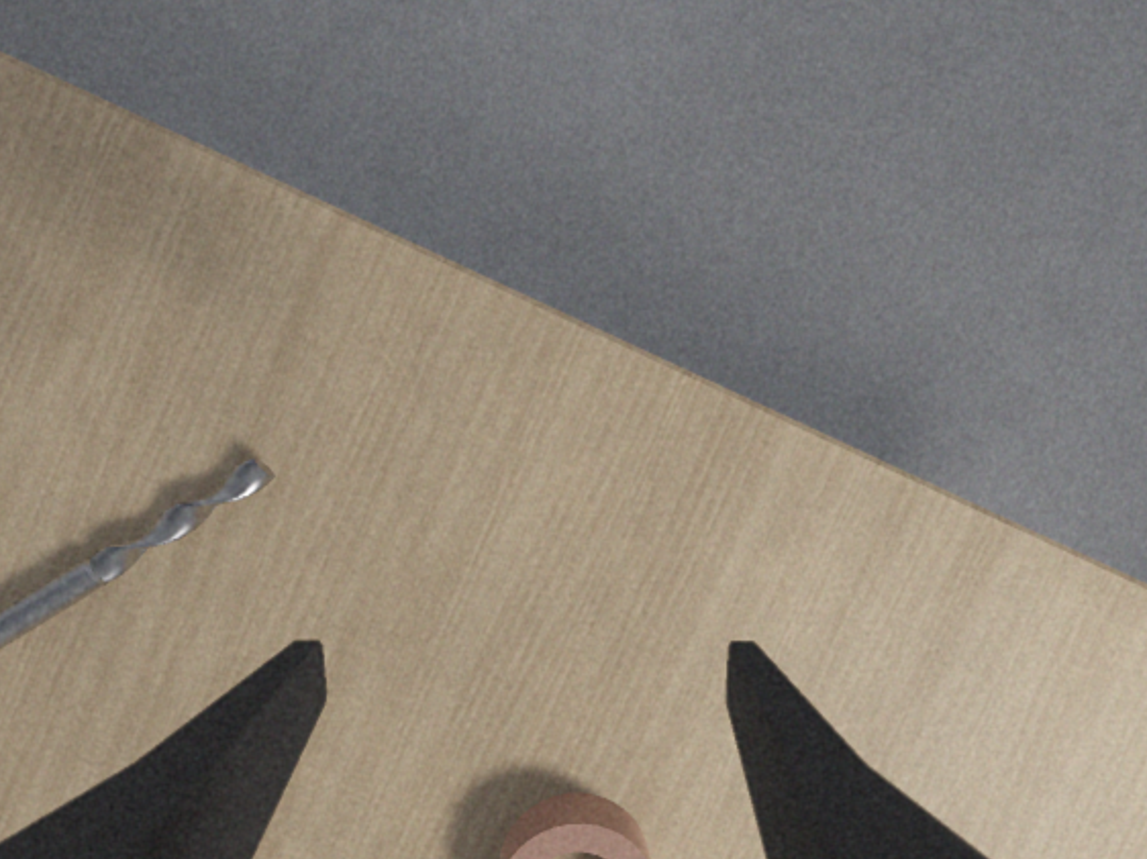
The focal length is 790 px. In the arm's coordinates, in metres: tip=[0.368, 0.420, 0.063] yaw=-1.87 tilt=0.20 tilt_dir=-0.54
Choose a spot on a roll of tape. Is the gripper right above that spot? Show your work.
Roll of tape: at (576, 833)
Going straight down, the gripper lands at: (534, 552)
Error right in the picture ≈ 0.014 m
Error up in the picture ≈ -0.083 m
Picture right, in the arm's axes = (cos(yaw), sin(yaw)) = (cos(-1.87), sin(-1.87)) = (-0.295, -0.956)
Picture up, in the arm's axes = (-sin(yaw), cos(yaw)) = (0.956, -0.295)
Move = error right × picture right + error up × picture up = 0.014 × (-0.295, -0.956) + (-0.083) × (0.956, -0.295) = (-0.083, 0.011) m
Target = tip + move = (0.368, 0.420) + (-0.083, 0.011) = (0.285, 0.431) m
Length of the move = √((-0.083)² + 0.011²) = 0.084 m
Lined up (within 0.02 m)? 0.084 ≥ 0.02, so no
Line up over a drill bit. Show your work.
Drill bit: at (103, 568)
Going straight down, the gripper lands at: (534, 552)
Error right in the picture ≈ -0.129 m
Error up in the picture ≈ -0.003 m
Picture right, in the arm's axes = (cos(yaw), sin(yaw)) = (cos(-1.87), sin(-1.87)) = (-0.295, -0.956)
Picture up, in the arm's axes = (-sin(yaw), cos(yaw)) = (0.956, -0.295)
Move = error right × picture right + error up × picture up = -0.129 × (-0.295, -0.956) + (-0.003) × (0.956, -0.295) = (0.035, 0.124) m
Target = tip + move = (0.368, 0.420) + (0.035, 0.124) = (0.403, 0.544) m
Length of the move = √(0.035² + 0.124²) = 0.129 m
Lined up before the move (within 0.02 m)? 0.129 ≥ 0.02, so no
